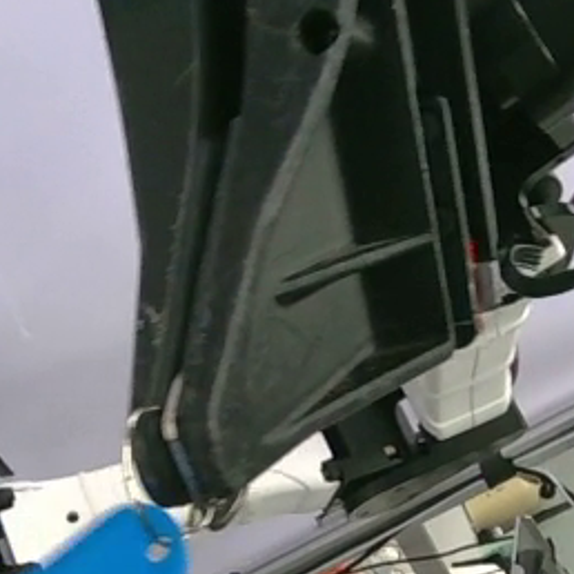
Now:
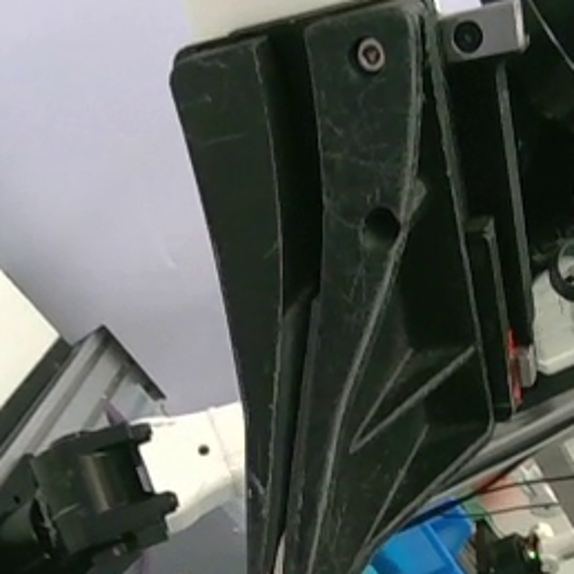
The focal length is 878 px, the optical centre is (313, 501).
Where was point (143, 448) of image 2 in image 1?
[4, 515]
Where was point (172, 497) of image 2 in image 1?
[35, 567]
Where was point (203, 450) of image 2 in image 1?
[72, 517]
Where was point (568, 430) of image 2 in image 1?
[431, 509]
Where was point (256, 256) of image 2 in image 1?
moved
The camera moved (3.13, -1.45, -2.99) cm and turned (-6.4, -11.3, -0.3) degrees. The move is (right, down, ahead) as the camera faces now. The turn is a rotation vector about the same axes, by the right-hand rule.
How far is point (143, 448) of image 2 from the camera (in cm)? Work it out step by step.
In image 1: (4, 515)
Lens distortion: small
With the camera's turn undone = (4, 515) rotated by (6.4, 11.3, 0.3) degrees = (188, 417)
Disparity in x = 188 - 143 = 45 px
Pixels from centre = 188 - 313 = -125 px
Depth = (focal length · move right - pixels from centre · move ahead) / disparity = (878 · 3.13 - (-125) · (-2.99)) / 45 = (2748.14 - 373.75) / 45 = 2374.39 / 45 = 52.8 cm
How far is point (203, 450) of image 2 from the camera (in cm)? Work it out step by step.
In image 1: (72, 517)
Lens distortion: small
With the camera's turn undone = (72, 517) rotated by (6.4, 11.3, 0.3) degrees = (251, 419)
Disparity in x = 251 - 203 = 48 px
Pixels from centre = 251 - 313 = -62 px
Depth = (focal length · move right - pixels from centre · move ahead) / disparity = (878 · 3.13 - (-62) · (-2.99)) / 48 = (2748.14 - 185.38) / 48 = 2562.76 / 48 = 53.4 cm
